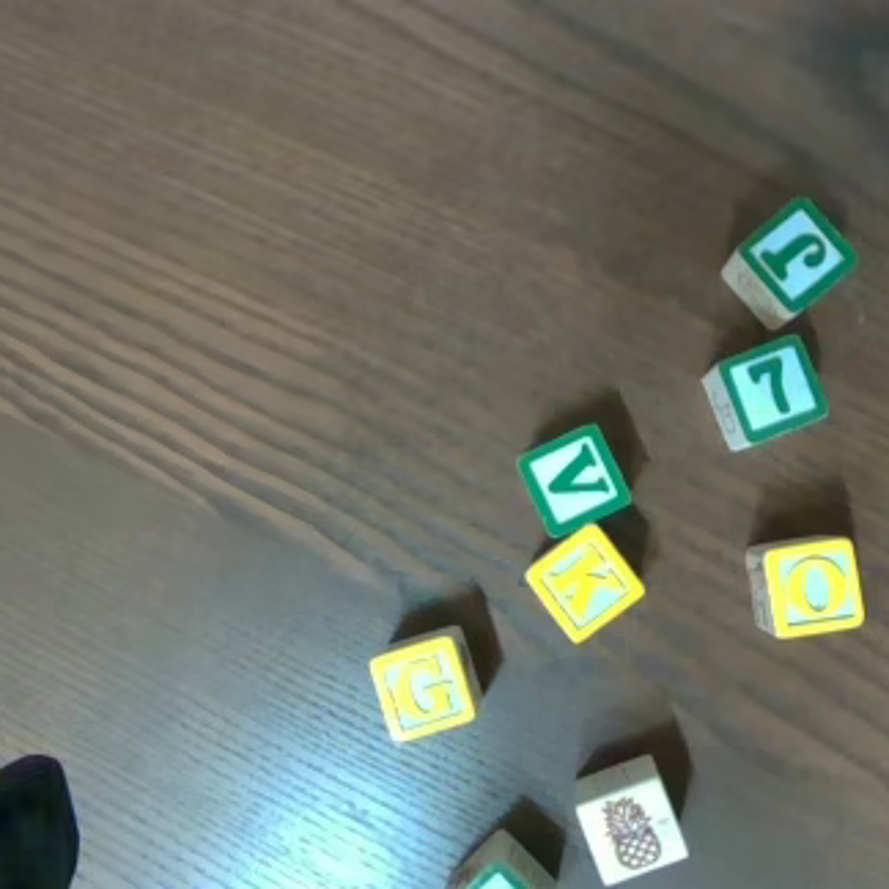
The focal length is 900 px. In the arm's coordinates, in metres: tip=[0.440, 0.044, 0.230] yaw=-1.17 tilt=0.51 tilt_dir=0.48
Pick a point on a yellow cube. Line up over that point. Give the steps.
Yellow cube: pixel (583, 580)
Spot straight below the gripper: (517, 618)
Offset right in the image: about 0.022 m
Offset up in the image: about 0.016 m
Image right, in the arm's axes = (cos(yaw), sin(yaw)) = (cos(-1.17), sin(-1.17)) = (0.390, -0.921)
Image up, in the arm's axes = (-sin(yaw), cos(yaw)) = (0.921, 0.390)
Move = offset right * image right + offset up * image up = 0.022 * (0.390, -0.921) + 0.016 * (0.921, 0.390) = (0.023, -0.014) m
New position = tip + move = (0.440, 0.044) + (0.023, -0.014) = (0.463, 0.030) m
Length of the move = sqrt(0.023^2 + (-0.014)^2) = 0.027 m
Already lined up (within 0.02 m)? 0.027 >= 0.02, so no
